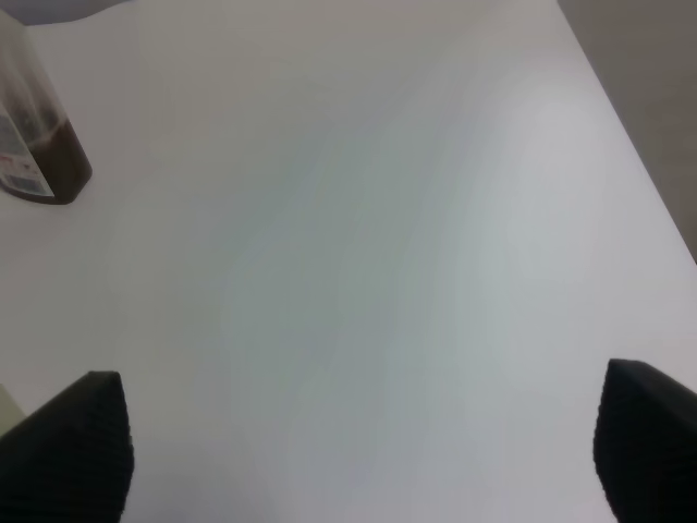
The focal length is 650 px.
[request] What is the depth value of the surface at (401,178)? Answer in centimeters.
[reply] About 47.1cm
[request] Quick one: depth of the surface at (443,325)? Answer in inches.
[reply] About 15.5in
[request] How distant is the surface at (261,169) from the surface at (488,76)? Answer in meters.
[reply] About 0.203m
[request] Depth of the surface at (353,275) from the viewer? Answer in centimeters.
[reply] About 41.9cm
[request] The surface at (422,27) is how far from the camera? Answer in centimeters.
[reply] About 57.9cm
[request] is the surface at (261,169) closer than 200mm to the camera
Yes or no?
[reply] No
